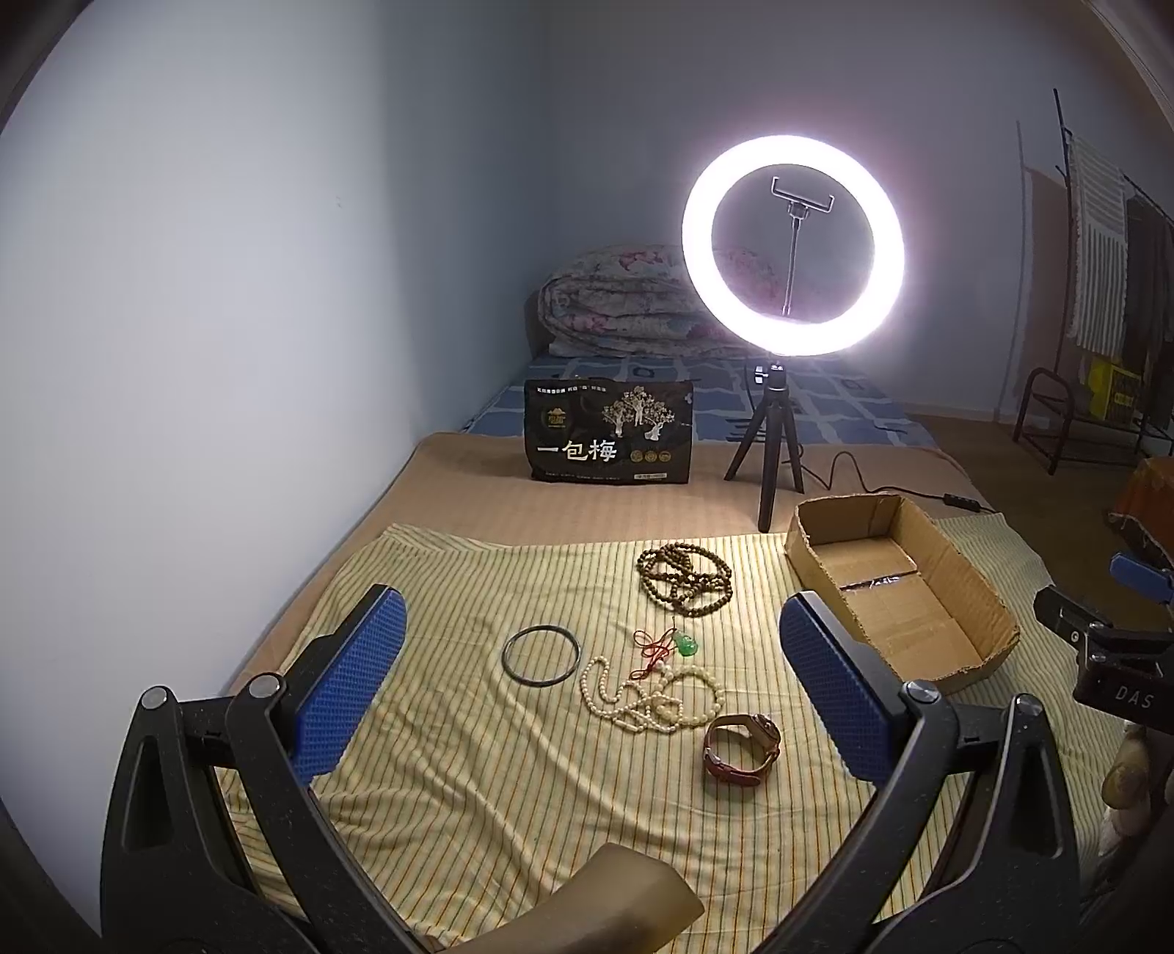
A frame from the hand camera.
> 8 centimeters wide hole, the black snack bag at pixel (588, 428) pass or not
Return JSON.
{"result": false}
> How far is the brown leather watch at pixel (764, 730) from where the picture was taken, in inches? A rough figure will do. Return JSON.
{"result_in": 11}
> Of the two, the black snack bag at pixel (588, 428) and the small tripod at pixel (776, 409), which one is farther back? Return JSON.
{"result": "black snack bag"}
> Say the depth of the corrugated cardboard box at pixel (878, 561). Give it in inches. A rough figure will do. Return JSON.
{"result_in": 17}
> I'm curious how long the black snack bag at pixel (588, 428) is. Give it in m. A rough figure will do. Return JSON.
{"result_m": 0.23}
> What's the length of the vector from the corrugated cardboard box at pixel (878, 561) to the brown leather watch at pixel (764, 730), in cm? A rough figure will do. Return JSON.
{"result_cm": 28}
